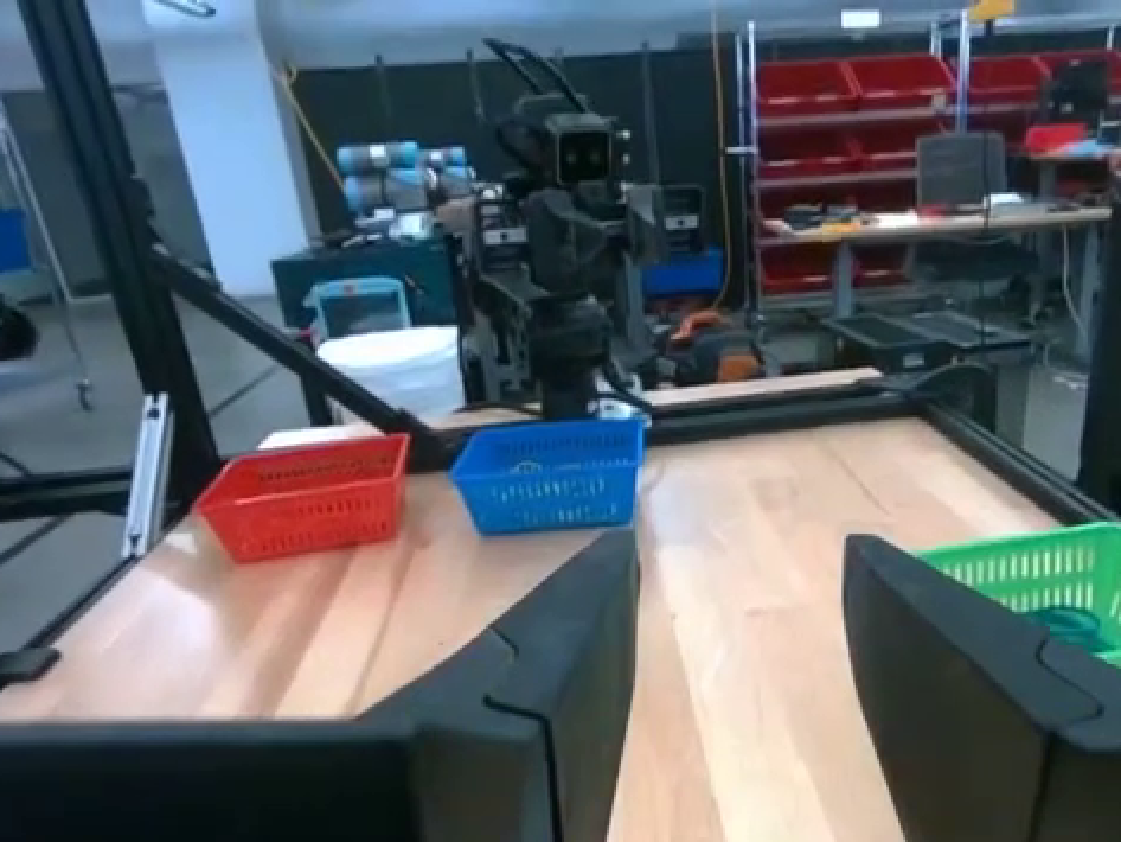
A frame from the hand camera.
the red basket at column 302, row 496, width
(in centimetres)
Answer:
15.3 cm.
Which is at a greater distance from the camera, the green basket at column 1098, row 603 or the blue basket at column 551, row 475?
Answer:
The blue basket.
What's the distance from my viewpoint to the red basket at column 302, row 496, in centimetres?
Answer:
58.9 cm.
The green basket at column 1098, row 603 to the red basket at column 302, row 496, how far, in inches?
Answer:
21.9 in.
